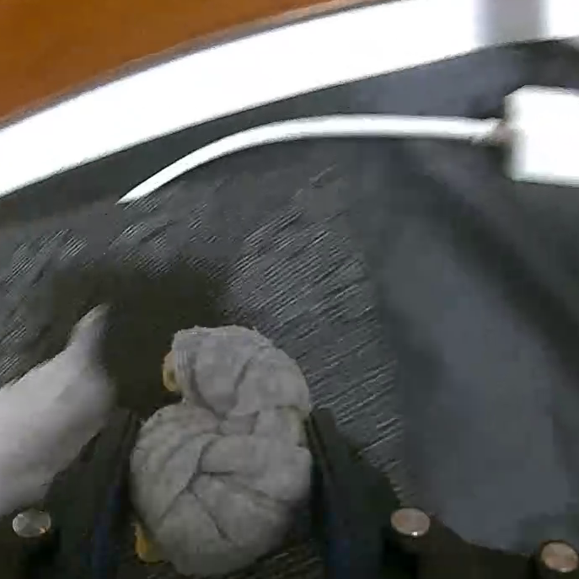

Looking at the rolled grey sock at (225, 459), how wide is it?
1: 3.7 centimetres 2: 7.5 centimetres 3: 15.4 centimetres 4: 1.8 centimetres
1
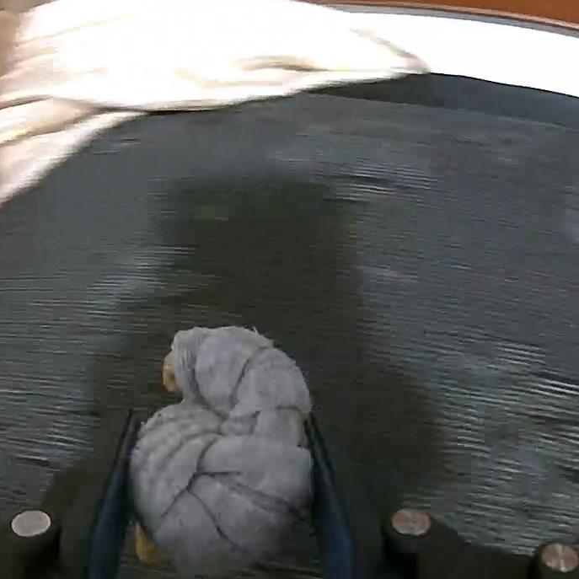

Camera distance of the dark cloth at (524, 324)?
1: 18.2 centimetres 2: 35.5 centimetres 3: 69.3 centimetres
1
